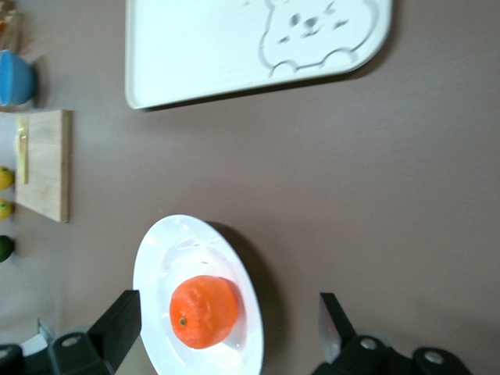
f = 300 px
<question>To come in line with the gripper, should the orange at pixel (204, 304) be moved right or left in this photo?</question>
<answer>right</answer>
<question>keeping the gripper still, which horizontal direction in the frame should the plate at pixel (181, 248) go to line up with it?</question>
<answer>right</answer>
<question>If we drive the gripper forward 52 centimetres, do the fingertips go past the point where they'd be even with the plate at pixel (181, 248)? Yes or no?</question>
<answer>yes</answer>
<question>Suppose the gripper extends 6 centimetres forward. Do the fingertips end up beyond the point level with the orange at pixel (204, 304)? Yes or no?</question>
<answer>no</answer>
